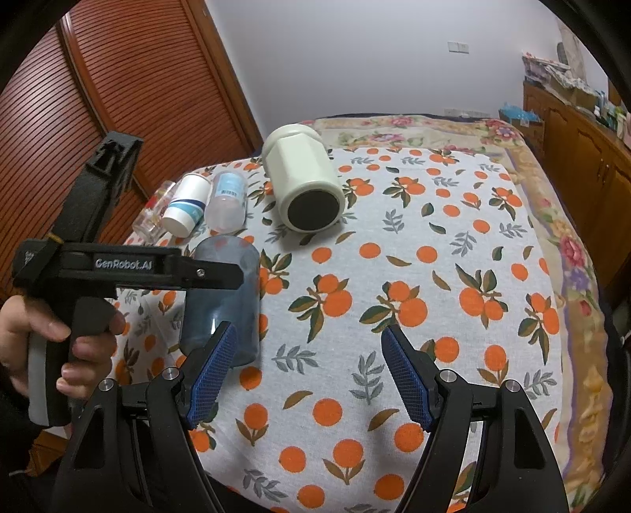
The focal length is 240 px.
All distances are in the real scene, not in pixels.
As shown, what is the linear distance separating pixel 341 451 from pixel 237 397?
9.4 cm

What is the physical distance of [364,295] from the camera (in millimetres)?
205

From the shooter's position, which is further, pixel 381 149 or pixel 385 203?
pixel 381 149

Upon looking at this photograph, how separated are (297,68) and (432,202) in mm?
2152

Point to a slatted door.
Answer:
(118,87)

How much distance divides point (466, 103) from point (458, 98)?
89mm

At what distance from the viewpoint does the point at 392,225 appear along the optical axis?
24.9cm

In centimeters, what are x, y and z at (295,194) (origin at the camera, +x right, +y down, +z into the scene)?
(-1.3, -6.3, 22.3)

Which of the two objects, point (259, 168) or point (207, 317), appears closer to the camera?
point (207, 317)

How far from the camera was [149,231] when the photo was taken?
1.135 feet

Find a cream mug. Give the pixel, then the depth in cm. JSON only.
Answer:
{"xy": [306, 186], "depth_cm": 21.9}

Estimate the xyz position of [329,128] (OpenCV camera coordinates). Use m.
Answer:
(0.108, -0.710, 1.161)

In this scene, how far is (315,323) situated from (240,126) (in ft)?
4.627

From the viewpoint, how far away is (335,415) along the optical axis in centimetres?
14.7

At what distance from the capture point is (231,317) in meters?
0.172

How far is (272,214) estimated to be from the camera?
1.033 ft

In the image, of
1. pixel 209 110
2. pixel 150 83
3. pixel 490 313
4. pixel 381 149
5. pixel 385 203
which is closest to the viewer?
pixel 490 313

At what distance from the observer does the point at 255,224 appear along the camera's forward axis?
0.312 m

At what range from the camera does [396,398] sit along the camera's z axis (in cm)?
14.3
